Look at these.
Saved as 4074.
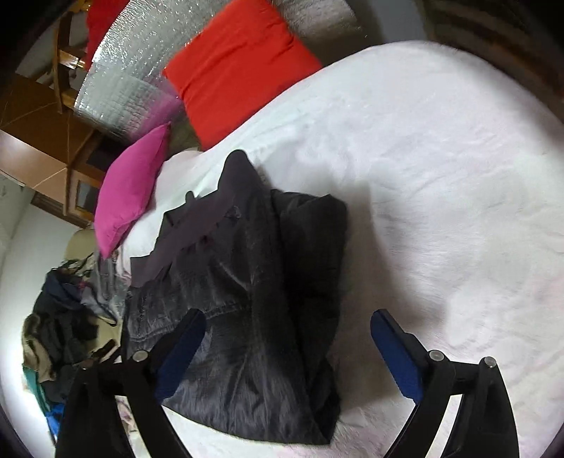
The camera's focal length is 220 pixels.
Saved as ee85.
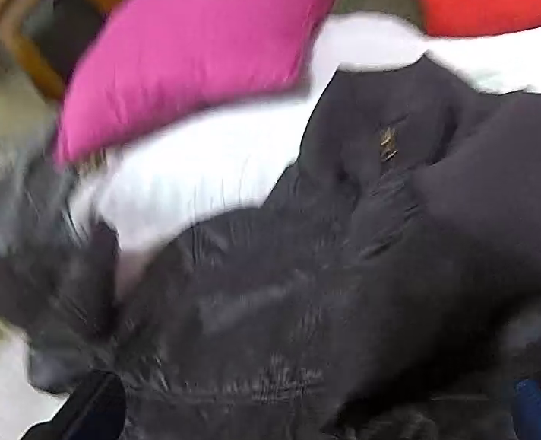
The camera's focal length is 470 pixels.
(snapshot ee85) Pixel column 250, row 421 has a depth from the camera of 0.258 metres.
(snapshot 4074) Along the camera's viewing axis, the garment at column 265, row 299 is 0.147 metres out.
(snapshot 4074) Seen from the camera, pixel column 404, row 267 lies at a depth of 0.138 metres.
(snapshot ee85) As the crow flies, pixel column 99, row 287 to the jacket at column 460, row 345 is 0.324 metres.
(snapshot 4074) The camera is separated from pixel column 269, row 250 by 0.168 metres.
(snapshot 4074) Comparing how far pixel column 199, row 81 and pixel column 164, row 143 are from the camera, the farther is pixel column 164, row 143.
